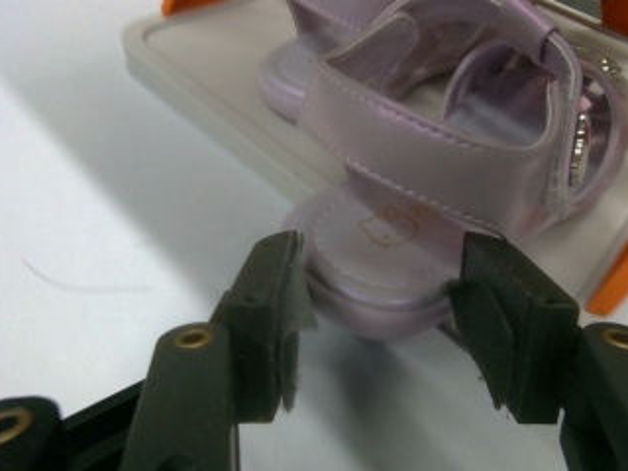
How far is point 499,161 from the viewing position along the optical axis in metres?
0.089

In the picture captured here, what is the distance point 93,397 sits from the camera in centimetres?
11.8

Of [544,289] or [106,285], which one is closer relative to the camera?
[544,289]

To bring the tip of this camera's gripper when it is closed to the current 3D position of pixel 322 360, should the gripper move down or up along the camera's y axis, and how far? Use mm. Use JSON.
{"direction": "down", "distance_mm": 31}

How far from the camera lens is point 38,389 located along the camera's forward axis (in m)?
0.118

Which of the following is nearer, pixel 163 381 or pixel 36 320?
pixel 163 381

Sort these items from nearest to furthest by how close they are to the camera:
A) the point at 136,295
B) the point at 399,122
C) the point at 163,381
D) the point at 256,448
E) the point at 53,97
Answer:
the point at 163,381 < the point at 399,122 < the point at 256,448 < the point at 136,295 < the point at 53,97

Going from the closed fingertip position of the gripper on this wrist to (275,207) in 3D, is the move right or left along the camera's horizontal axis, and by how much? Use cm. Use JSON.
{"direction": "left", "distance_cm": 3.0}

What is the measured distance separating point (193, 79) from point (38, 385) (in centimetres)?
13.4

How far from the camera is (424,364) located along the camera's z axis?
129 millimetres

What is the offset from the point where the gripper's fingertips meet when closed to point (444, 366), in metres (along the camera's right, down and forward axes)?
(0.024, 0.034, 0.017)

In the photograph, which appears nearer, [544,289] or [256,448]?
[544,289]

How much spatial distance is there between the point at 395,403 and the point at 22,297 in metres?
0.116

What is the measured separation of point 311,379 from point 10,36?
0.754 feet

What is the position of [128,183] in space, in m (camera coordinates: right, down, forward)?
(-0.070, -0.020, 0.165)

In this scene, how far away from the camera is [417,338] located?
0.134m

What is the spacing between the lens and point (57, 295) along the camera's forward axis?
0.135 meters

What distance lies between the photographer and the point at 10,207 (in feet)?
0.510

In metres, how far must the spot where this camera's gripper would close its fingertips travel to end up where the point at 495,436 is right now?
0.062

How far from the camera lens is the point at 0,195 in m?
0.158

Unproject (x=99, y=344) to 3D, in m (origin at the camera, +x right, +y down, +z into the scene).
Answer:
(-0.062, 0.031, 0.127)

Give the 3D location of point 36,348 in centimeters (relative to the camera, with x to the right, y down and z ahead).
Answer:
(-7.8, 3.2, 12.5)

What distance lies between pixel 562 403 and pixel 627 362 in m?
0.015

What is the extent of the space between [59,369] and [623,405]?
131 millimetres

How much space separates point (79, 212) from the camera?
15.6 cm

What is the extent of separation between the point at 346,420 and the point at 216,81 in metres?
0.154

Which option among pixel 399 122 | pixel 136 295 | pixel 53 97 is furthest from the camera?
pixel 53 97
